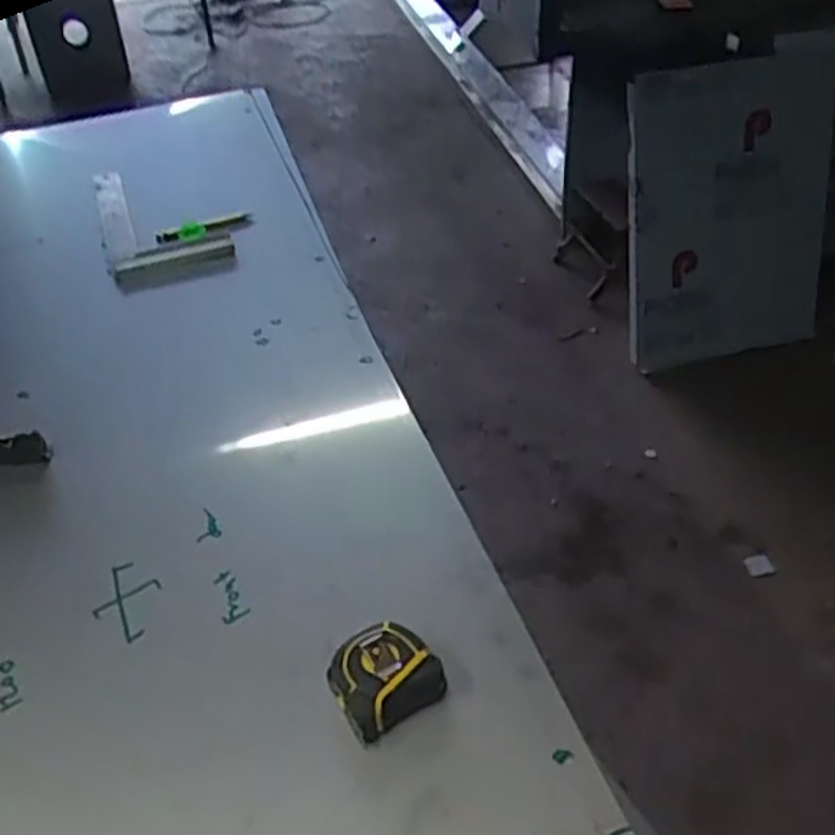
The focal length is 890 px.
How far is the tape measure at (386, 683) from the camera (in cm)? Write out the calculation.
Edge pixels: (345, 718), (439, 658)
Real span ≈ 8.0 cm
Span in the image = √((439 - 345)² + (718 - 658)²) = 112 px
Depth = focal length × real span / span in the image = 890 × 8.0 / 112 = 63.6 cm
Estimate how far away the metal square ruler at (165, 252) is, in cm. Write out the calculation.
Edge pixels: (106, 260), (230, 232)
Real span ≈ 17.6 cm
Span in the image = √((230 - 106)² + (260 - 232)²) = 127 px
Depth = focal length × real span / span in the image = 890 × 17.6 / 127 = 123.3 cm
